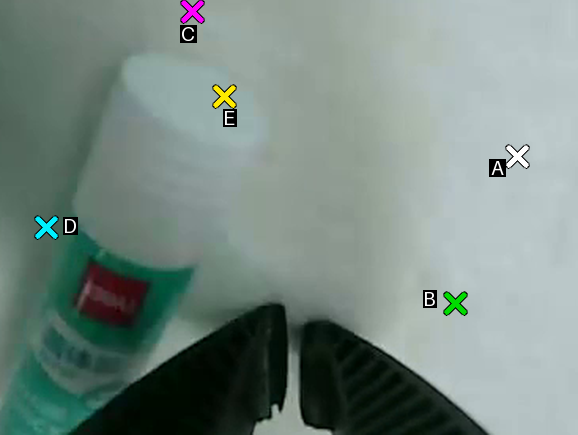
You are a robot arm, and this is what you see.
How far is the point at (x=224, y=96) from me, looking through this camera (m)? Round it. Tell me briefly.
About 0.11 m from the camera.
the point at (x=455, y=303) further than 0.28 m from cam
no
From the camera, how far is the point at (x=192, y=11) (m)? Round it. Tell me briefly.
Depth: 0.11 m.
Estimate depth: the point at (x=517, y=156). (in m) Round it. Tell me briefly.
Around 0.11 m.
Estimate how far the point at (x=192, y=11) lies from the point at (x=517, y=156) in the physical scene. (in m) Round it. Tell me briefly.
~0.06 m
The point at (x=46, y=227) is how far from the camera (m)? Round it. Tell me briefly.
Its depth is about 0.13 m.
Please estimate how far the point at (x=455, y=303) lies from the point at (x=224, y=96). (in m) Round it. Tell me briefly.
Around 0.06 m, point to point.
